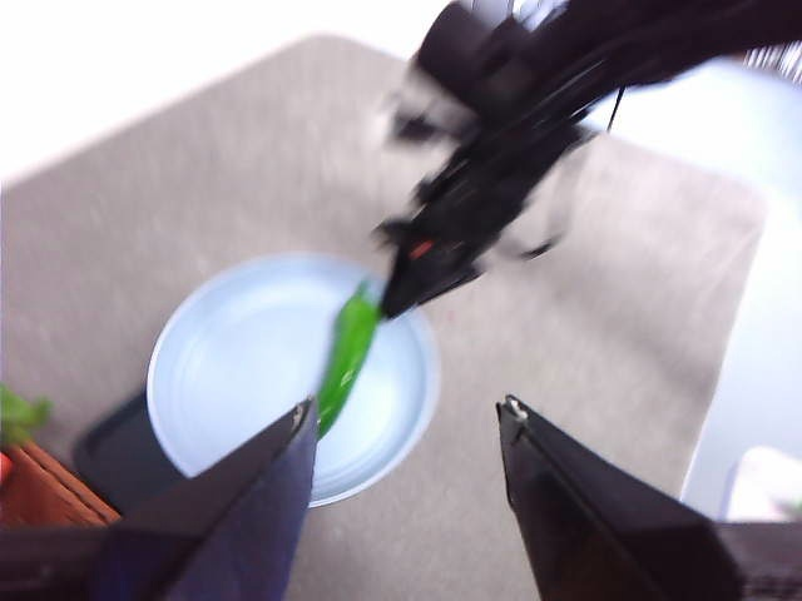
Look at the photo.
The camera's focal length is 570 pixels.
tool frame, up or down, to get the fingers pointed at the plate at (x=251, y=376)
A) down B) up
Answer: A
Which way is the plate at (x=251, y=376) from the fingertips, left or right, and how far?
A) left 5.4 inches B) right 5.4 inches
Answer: A
